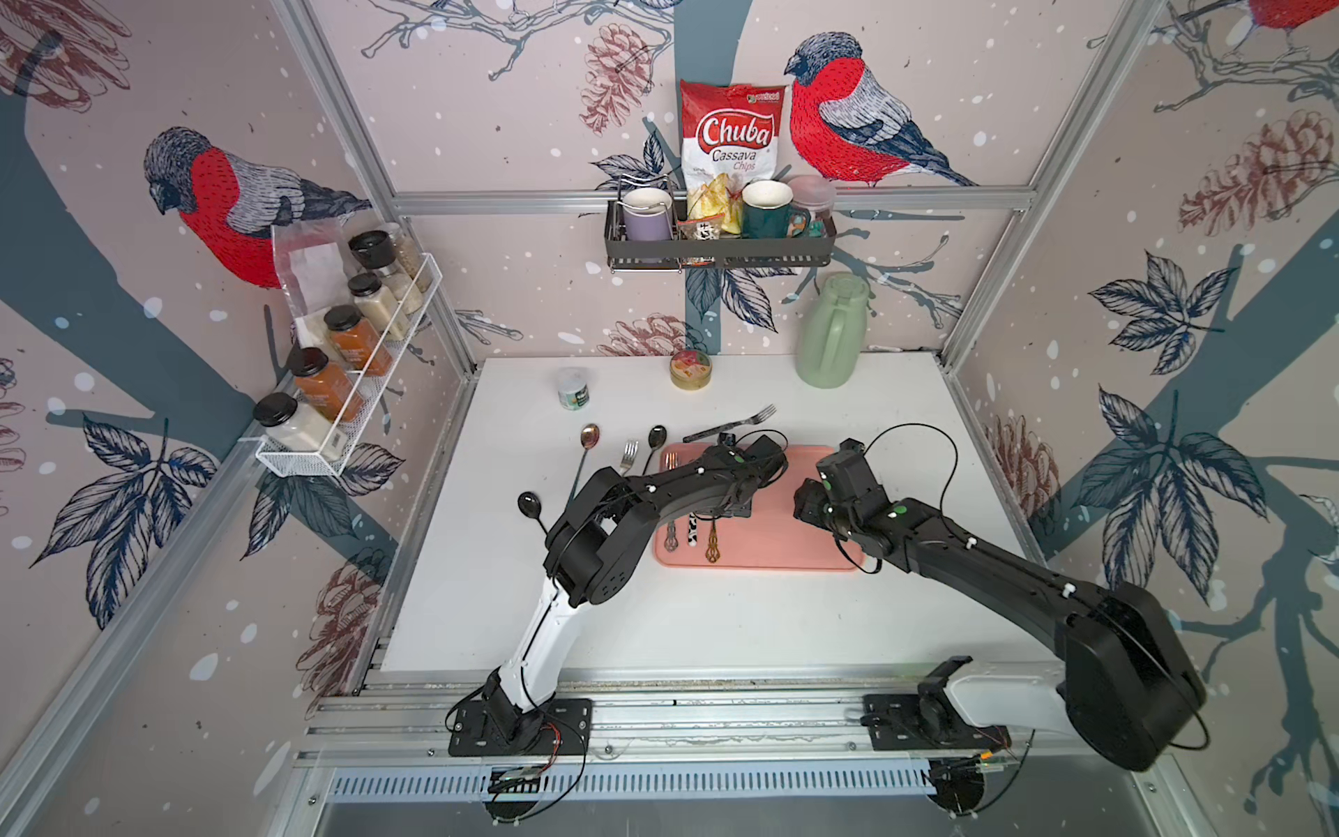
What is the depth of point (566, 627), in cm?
59.2
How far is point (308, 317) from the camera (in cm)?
69.2
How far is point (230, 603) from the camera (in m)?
0.630
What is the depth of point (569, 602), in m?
0.567
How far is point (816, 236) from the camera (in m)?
0.902
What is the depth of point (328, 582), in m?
0.801
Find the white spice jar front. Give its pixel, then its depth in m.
(289, 423), 0.609 m
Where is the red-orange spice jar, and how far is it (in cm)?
(358, 344), 72.2 cm
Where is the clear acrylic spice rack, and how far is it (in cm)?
(310, 436), 63.0 cm
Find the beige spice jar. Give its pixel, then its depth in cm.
(373, 303), 77.0 cm
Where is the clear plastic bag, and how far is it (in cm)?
(313, 257), 71.2 cm
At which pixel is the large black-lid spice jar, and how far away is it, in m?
(374, 249), 0.796 m
